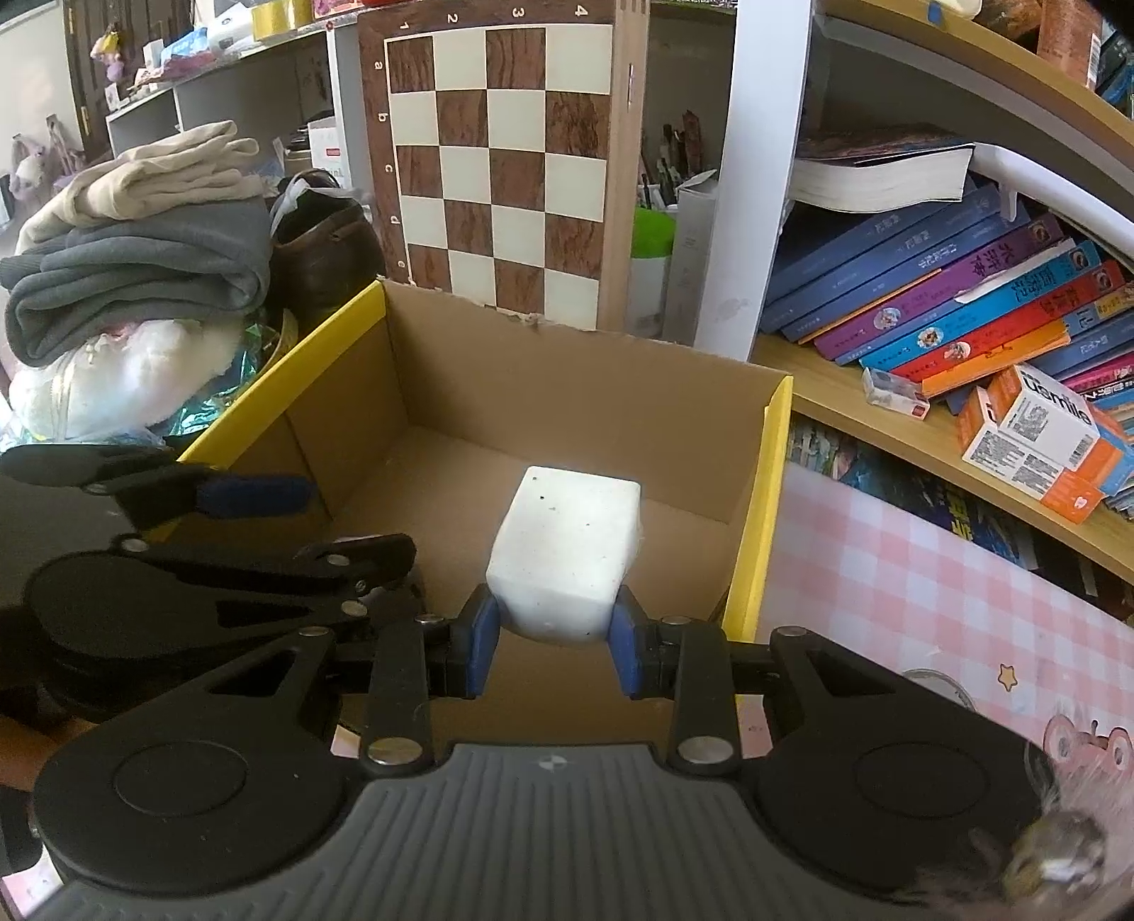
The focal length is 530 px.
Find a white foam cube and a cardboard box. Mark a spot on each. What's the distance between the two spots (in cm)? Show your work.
White foam cube: at (565, 548), depth ≈ 14.2 cm
Cardboard box: at (419, 404), depth ≈ 35.2 cm
Offset across the image ≈ 11.4 cm
Depth offset = 35.2 − 14.2 = 21.0 cm
Total distance = √(offset across the image² + depth offset²) = √(11.4² + 21.0²) = 23.9 cm
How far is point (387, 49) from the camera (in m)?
0.198
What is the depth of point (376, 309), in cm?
29.1
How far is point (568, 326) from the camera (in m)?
0.264
